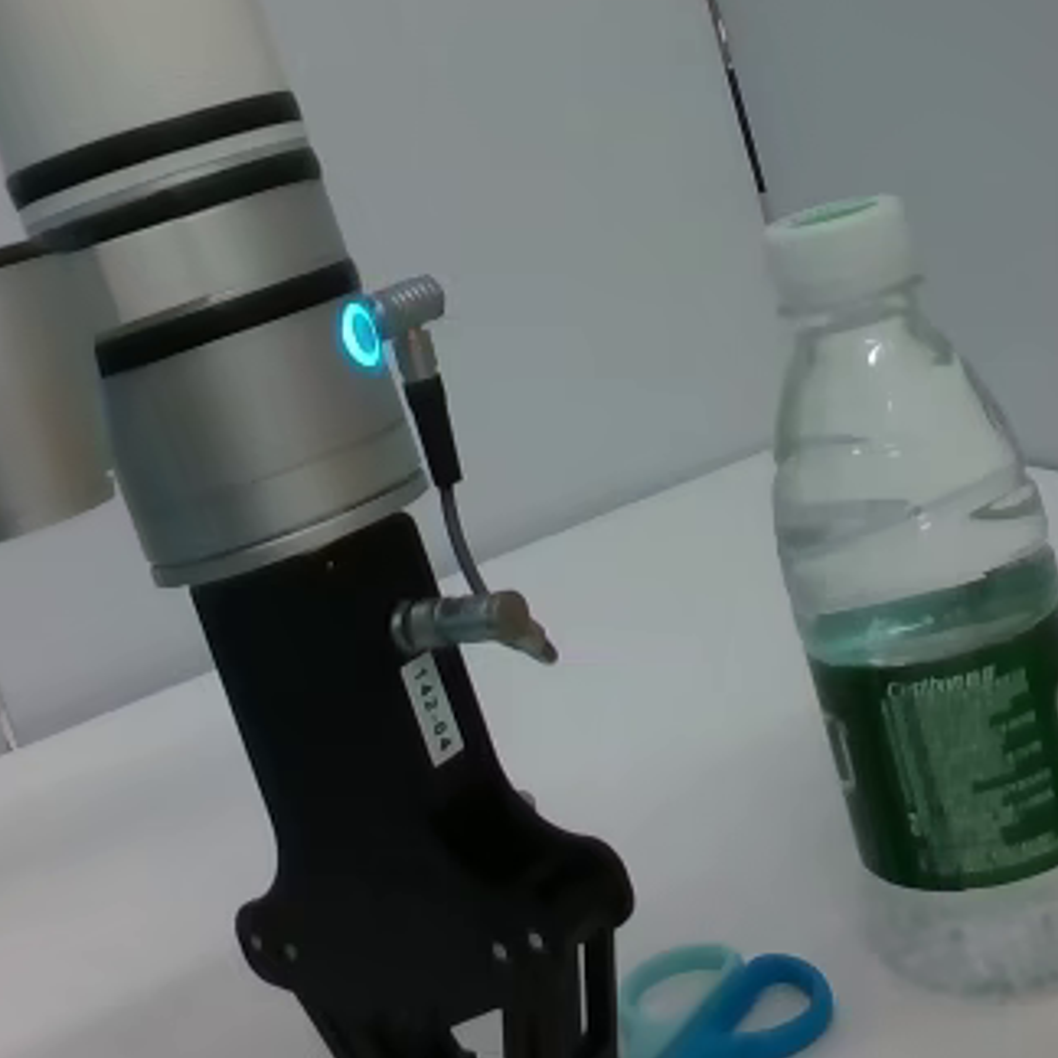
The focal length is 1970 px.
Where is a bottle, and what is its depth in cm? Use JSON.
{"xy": [909, 507], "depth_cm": 42.4}
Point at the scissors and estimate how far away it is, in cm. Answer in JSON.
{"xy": [700, 1046], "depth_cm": 44.9}
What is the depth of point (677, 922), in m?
0.518
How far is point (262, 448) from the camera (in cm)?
36.1
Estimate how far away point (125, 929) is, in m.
0.611
